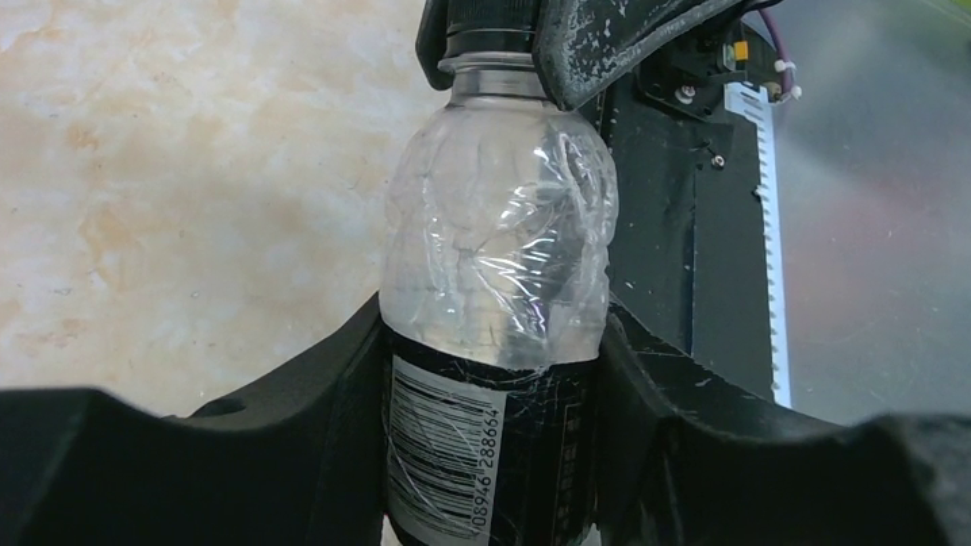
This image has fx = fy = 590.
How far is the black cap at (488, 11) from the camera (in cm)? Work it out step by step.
Real span: about 1.7 cm
Edge pixels: (449, 9), (537, 14)
Span in the image = sqrt((537 - 449)^2 + (14 - 9)^2) = 88 px
Distance = focal length * real span / span in the image = 590 * 1.7 / 88 = 11.4 cm
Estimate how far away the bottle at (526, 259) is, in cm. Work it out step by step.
Real span: about 4.1 cm
Edge pixels: (387, 249), (605, 266)
Span in the image = sqrt((605 - 387)^2 + (266 - 249)^2) = 219 px
Distance = focal length * real span / span in the image = 590 * 4.1 / 219 = 11.0 cm
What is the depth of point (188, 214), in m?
0.255
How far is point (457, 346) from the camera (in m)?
0.101
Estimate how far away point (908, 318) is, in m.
0.388
